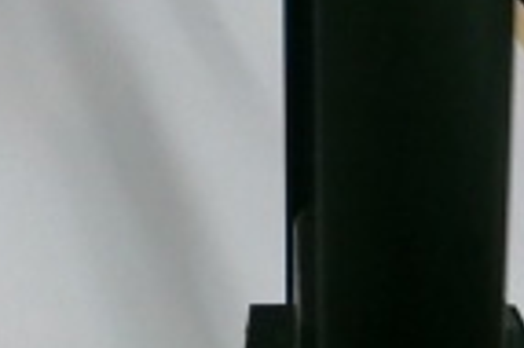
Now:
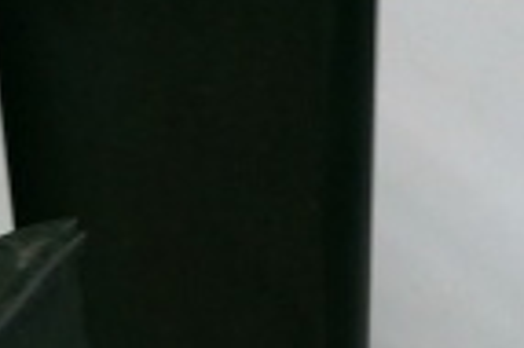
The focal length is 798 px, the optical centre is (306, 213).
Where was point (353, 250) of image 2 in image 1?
moved
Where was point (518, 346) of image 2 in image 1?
out of view
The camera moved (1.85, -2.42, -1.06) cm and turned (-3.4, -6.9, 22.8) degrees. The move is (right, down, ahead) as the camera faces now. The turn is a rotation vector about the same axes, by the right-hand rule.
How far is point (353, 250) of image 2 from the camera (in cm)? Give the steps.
In image 1: it moved, so can't triangulate
Estimated depth ≈ 11.2 cm
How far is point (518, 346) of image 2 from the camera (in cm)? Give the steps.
In image 1: out of view, so can't triangulate
Estimated depth ≈ 26.1 cm
